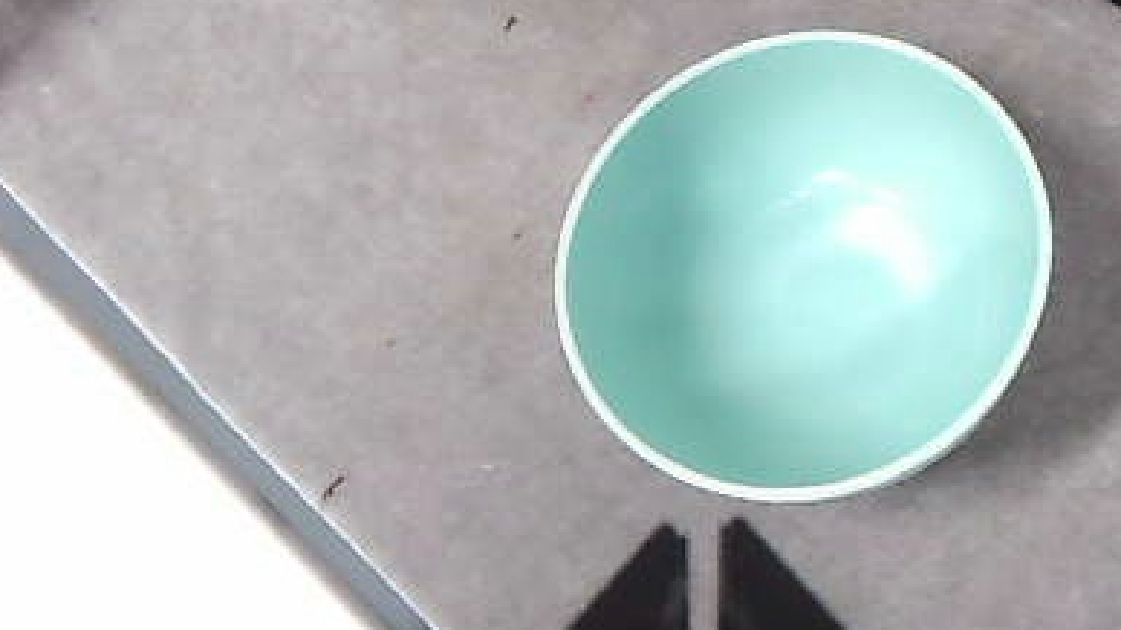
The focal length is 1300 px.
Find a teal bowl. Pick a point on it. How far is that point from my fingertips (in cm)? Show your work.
Where the fingertips would meet: at (706, 566), depth: about 12.3 cm
Teal bowl: at (804, 267), depth: about 36.3 cm
Ahead = object depth - fingertip depth = 36.3 - 12.3 = 24.0 cm
Right of the fingertips: about 2.9 cm
Down from the fingertips: about -2.6 cm
Straight-line distance = sqrt(ahead^2 + right^2 + down^2) = sqrt(24.0^2 + 2.9^2 + (-2.6)^2) = 24.3 cm
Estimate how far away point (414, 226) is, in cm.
41.1
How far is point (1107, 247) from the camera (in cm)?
34.6
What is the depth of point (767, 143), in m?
0.362
